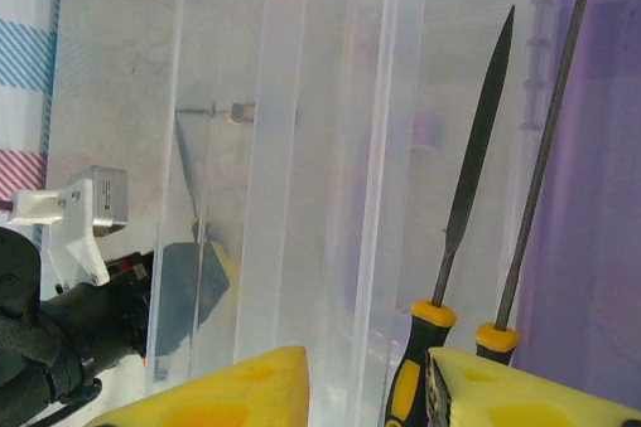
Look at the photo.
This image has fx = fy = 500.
Would you say the black-and-yellow-handled file at pixel (433, 318) is left or right of the gripper?
right
For this image, determine the depth of the black-and-yellow-handled file at pixel (433, 318).
7.3 inches
